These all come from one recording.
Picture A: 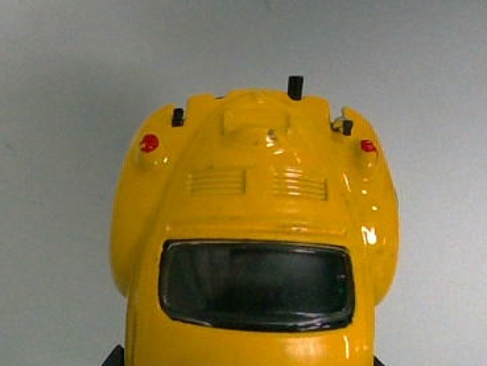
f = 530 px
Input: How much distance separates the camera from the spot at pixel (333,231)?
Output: 3.0 inches
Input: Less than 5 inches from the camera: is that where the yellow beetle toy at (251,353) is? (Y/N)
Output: Y
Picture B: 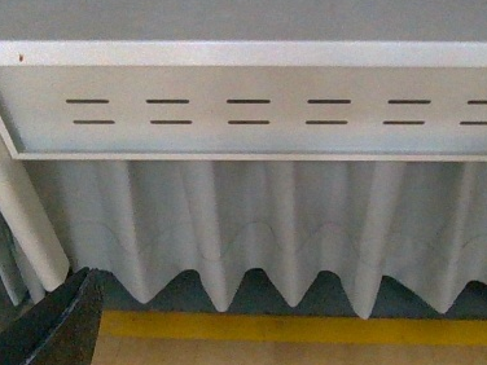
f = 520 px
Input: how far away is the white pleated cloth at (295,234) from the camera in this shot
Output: 28.3 inches
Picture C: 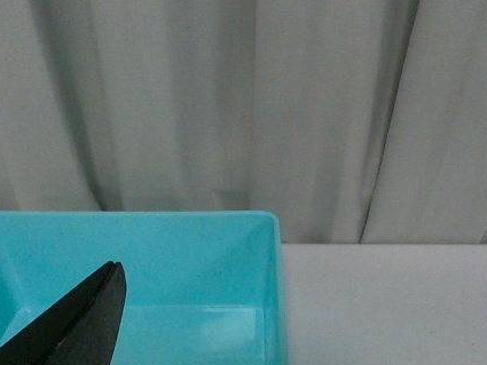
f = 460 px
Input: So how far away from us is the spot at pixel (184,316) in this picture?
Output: 16.5 inches
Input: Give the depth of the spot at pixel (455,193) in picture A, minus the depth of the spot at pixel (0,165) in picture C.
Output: -10.6 inches
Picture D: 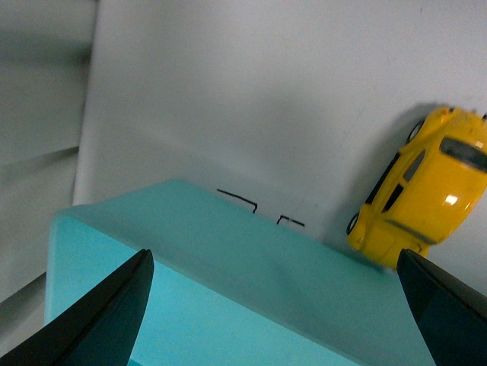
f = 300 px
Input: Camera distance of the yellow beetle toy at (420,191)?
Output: 5.9 inches
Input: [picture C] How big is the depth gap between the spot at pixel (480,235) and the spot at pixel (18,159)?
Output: 2.6 inches
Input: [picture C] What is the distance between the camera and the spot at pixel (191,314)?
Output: 16.6 inches
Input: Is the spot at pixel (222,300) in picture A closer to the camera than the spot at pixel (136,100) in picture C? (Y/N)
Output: Y
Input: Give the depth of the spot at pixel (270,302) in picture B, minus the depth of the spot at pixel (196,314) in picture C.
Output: 16.5 inches
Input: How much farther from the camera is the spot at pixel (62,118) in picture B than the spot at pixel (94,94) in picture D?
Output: 11.1 inches
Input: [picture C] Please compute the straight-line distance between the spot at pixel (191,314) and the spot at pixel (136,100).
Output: 7.8 inches
